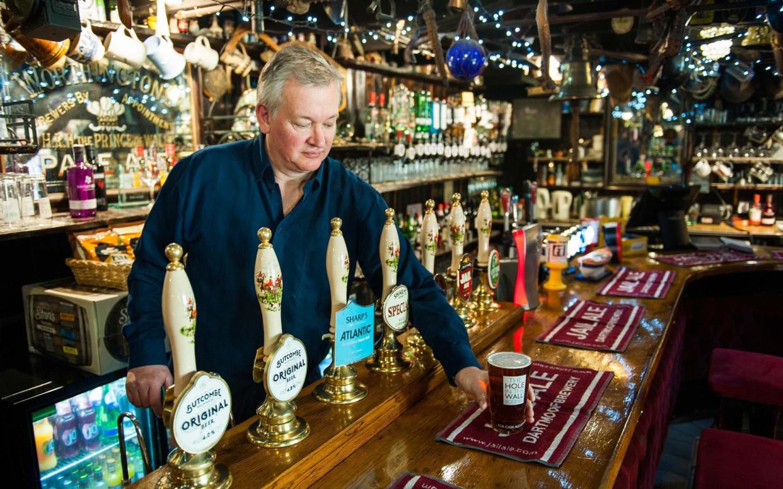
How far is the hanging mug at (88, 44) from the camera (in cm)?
250.8
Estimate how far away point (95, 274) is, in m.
2.402
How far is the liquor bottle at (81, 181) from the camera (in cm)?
261.3
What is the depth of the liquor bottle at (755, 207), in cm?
632.4
